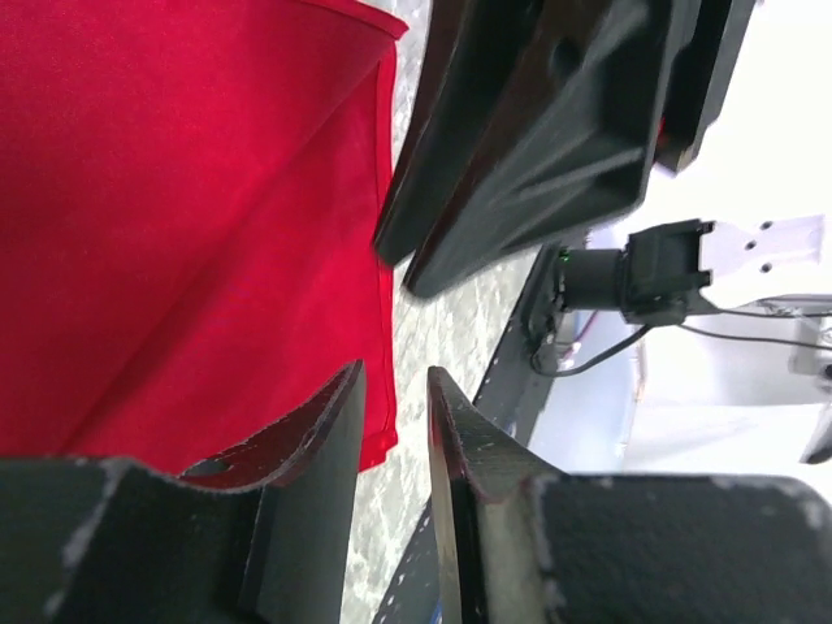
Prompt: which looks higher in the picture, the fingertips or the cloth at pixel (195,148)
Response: the cloth at pixel (195,148)

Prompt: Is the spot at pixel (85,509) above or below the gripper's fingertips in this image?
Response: below

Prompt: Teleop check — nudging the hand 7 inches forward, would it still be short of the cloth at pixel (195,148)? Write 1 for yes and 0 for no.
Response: 0

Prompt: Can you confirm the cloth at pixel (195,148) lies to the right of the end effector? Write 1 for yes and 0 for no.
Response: 0

